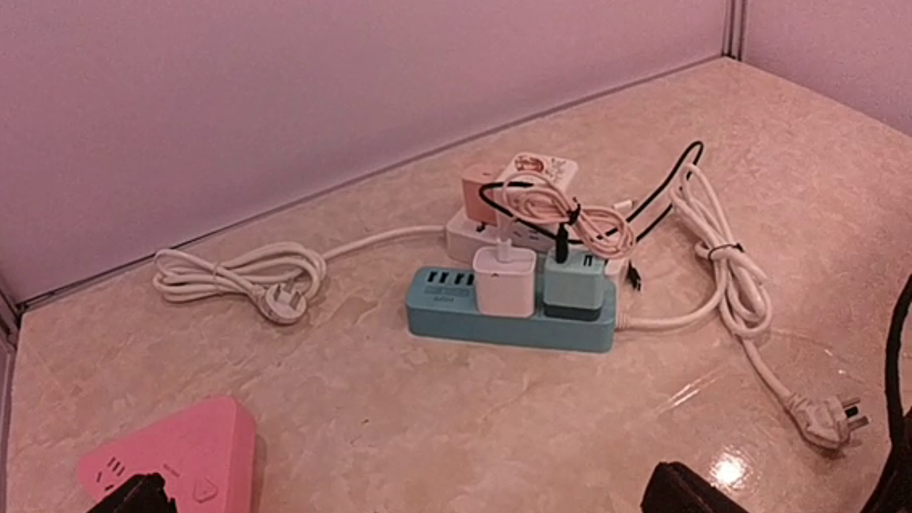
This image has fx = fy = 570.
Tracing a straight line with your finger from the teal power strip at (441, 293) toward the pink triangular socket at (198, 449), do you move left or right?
left

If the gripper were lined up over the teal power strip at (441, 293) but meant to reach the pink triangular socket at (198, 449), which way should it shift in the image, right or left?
left

